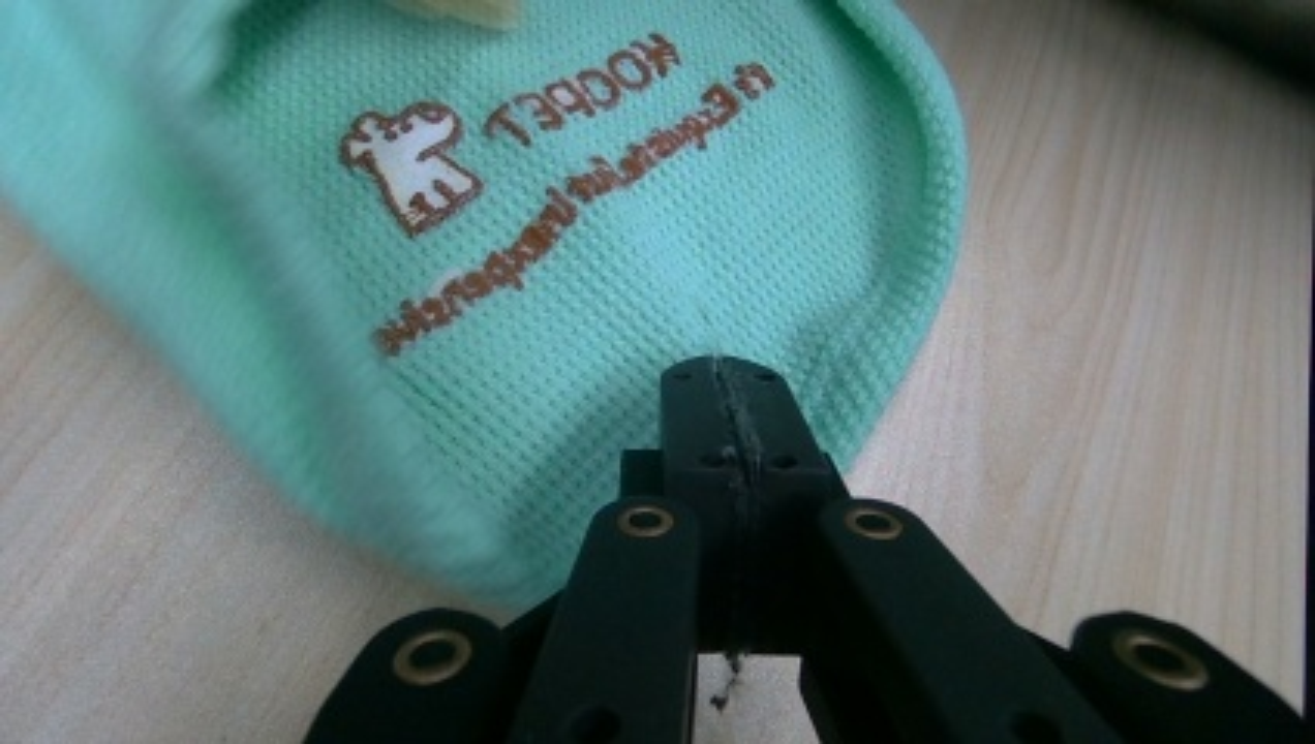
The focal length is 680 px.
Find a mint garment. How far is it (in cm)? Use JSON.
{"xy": [423, 224], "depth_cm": 9.5}
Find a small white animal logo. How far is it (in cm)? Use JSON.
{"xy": [395, 147], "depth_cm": 11.5}
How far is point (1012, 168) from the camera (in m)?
0.154
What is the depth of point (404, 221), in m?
0.094
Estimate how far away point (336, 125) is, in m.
0.106
